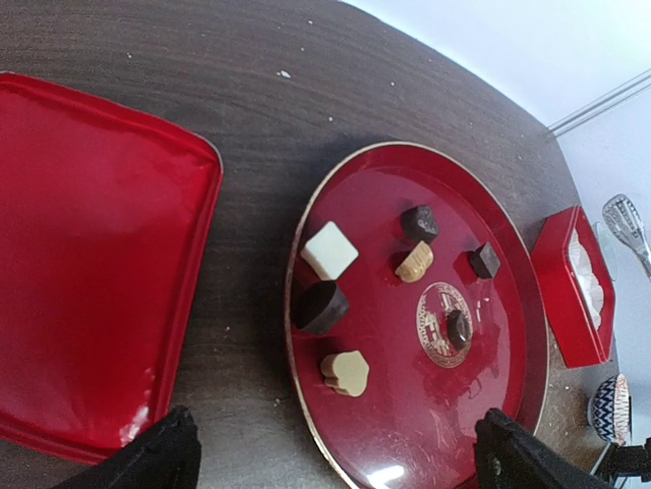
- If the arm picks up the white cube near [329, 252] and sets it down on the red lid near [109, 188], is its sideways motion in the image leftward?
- yes
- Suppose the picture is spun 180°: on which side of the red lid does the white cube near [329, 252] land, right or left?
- left
